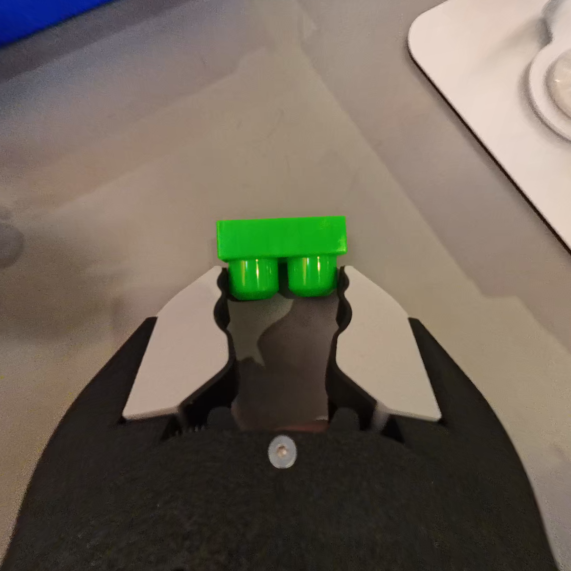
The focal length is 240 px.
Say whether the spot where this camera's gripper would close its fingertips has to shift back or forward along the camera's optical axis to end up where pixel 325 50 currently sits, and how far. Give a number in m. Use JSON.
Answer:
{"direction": "forward", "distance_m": 0.030}

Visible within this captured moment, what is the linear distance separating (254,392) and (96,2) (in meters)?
0.283

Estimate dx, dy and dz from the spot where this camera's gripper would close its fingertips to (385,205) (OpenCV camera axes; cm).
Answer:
(6.6, -4.3, 1.3)

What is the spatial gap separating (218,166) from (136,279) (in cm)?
8.8

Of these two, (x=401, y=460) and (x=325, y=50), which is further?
(x=325, y=50)

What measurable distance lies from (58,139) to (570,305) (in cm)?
34.1

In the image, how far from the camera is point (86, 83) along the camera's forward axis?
0.161m

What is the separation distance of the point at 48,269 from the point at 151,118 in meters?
0.115

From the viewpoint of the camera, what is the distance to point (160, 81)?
6.45 inches

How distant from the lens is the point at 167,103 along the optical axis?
162 millimetres

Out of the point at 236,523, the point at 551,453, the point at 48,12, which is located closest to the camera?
the point at 236,523

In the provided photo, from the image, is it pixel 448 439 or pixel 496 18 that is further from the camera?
pixel 496 18

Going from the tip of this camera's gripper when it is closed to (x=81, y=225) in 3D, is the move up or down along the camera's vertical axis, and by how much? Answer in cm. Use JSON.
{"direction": "up", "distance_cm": 2.7}

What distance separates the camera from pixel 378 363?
2.85 inches

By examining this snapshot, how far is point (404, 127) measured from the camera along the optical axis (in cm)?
16.6

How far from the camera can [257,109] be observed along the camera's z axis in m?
0.164

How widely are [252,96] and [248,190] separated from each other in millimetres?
70

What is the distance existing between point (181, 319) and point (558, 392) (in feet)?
0.696

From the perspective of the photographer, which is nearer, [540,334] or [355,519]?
[355,519]

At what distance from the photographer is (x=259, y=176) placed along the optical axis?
0.512 feet

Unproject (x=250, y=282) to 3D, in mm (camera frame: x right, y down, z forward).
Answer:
(-17, -1, 118)

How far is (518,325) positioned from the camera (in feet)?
0.481

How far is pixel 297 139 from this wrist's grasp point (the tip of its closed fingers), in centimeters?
9.1

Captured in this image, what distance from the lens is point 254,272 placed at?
119mm

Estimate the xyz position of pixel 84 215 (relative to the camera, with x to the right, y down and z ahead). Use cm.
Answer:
(-12.4, -4.3, 14.7)

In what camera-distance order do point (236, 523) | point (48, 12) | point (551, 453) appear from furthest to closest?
point (48, 12)
point (551, 453)
point (236, 523)

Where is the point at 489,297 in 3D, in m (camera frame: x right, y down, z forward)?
(0.127, 0.008, 0.149)
